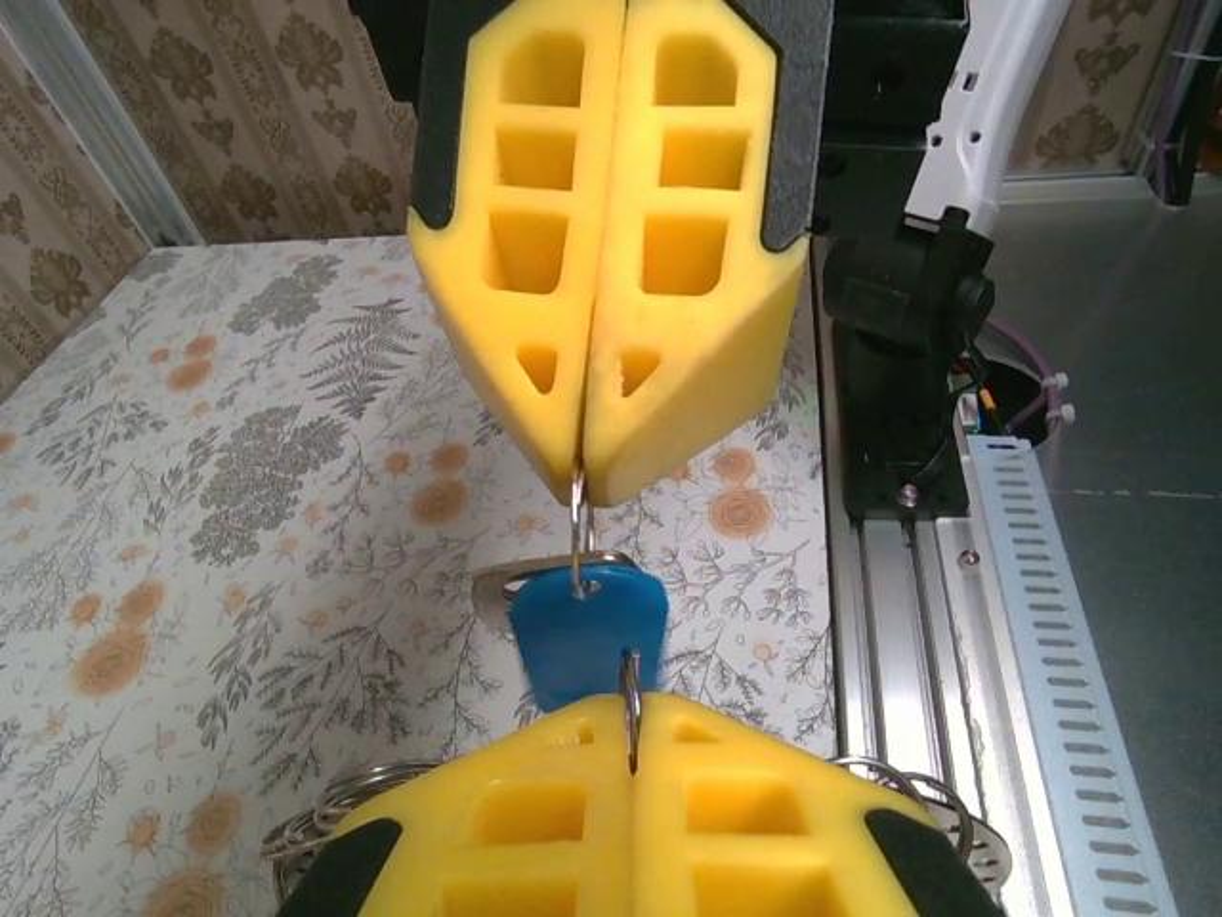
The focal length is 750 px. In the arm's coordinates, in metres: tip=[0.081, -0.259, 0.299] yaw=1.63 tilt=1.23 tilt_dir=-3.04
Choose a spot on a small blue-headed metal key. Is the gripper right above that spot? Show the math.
Small blue-headed metal key: at (589, 640)
Spot straight below the gripper: below the image
Offset right in the image: about -0.006 m
Offset up in the image: about 0.013 m
Image right, in the arm's axes = (cos(yaw), sin(yaw)) = (cos(1.63), sin(1.63)) = (-0.059, 0.998)
Image up, in the arm's axes = (-sin(yaw), cos(yaw)) = (-0.998, -0.059)
Move = offset right * image right + offset up * image up = -0.006 * (-0.059, 0.998) + 0.013 * (-0.998, -0.059) = (-0.013, -0.007) m
New position = tip + move = (0.081, -0.259) + (-0.013, -0.007) = (0.068, -0.266) m
Length of the move = sqrt((-0.013)^2 + (-0.007)^2) = 0.015 m
Lined up (within 0.02 m)? 0.015 < 0.02, so yes
